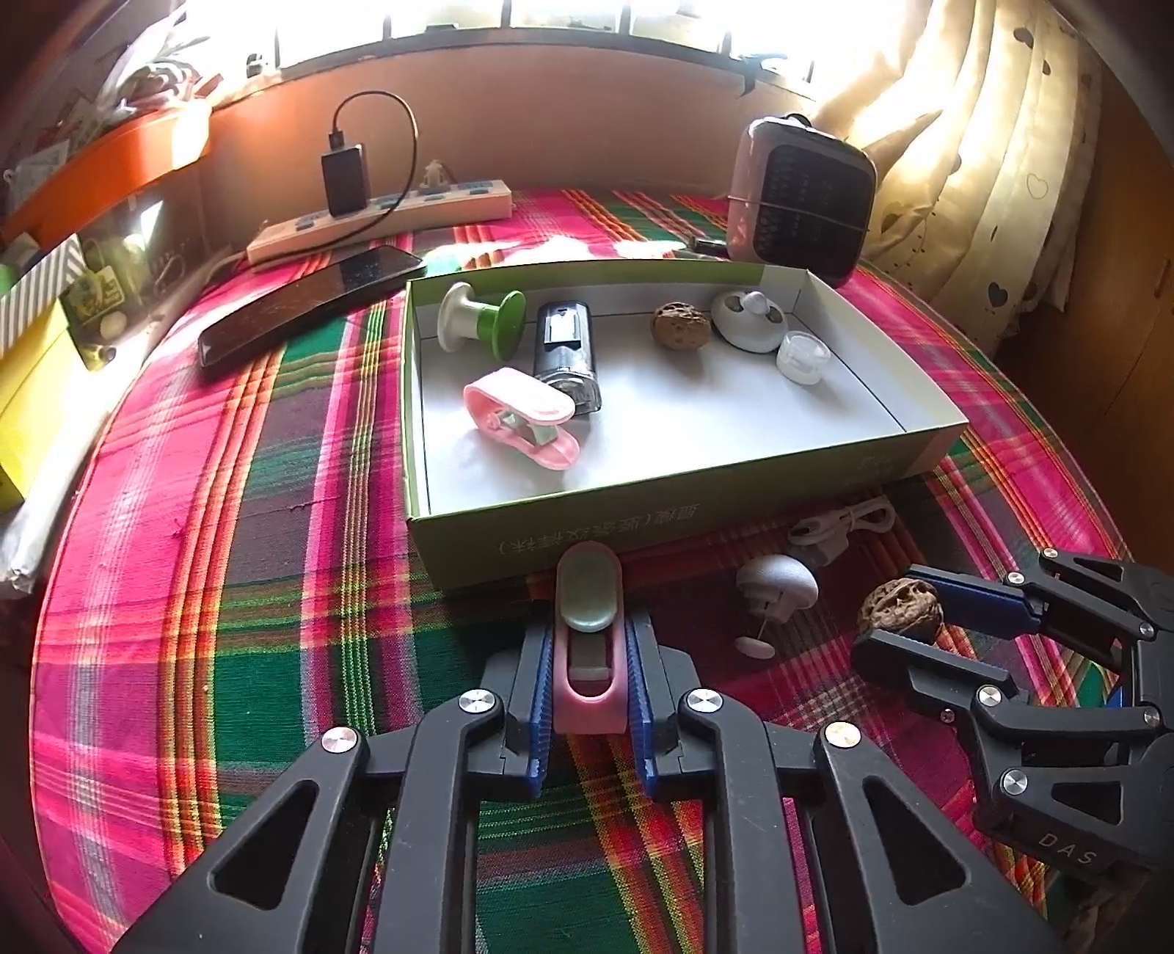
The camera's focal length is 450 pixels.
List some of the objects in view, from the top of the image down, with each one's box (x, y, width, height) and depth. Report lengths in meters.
1. power strip: [247, 180, 266, 85], 0.322 m
2. black smartphone: [197, 246, 228, 124], 0.239 m
3. green white box: [400, 259, 568, 330], 0.175 m
4. white round plastic object: [437, 282, 43, 71], 0.181 m
5. white round plastic object: [710, 291, 77, 63], 0.218 m
6. white mushroom-shaped knob: [741, 291, 29, 25], 0.215 m
7. white round plastic object: [776, 330, 55, 55], 0.204 m
8. white cable: [788, 495, 108, 51], 0.158 m
9. white round plastic object: [736, 555, 82, 68], 0.117 m
10. white round plastic object: [734, 636, 42, 24], 0.119 m

